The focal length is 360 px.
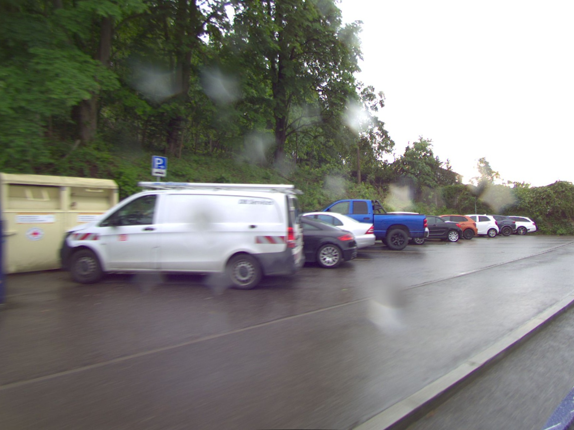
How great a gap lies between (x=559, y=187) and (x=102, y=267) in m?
34.9

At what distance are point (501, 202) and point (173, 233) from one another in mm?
33902

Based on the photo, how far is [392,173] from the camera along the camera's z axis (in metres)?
39.5

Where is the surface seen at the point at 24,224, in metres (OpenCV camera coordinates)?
(-5.79, 0.21, 8.10)

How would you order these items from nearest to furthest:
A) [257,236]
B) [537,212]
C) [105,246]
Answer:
1. [257,236]
2. [105,246]
3. [537,212]

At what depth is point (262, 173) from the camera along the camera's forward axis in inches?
871

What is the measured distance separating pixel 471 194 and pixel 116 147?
29.6m

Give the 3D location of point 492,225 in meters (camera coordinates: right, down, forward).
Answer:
(13.66, 0.66, 23.20)

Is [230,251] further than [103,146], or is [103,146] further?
[103,146]

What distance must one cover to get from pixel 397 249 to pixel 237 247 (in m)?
8.85

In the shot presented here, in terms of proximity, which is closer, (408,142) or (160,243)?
(160,243)

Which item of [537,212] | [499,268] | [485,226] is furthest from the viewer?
[537,212]

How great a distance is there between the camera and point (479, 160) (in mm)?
32883

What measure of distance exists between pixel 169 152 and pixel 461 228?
17.2 metres

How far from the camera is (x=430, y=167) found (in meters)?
36.7

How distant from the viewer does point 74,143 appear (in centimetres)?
1571

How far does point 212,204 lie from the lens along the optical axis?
689 centimetres

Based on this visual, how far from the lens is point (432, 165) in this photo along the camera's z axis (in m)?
40.1

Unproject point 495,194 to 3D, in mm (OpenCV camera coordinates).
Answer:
(18722, -1821, 31270)

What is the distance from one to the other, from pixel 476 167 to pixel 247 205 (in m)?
32.0

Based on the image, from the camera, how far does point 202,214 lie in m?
6.90

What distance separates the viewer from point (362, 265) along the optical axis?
9.64m

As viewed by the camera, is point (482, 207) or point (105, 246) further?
point (482, 207)
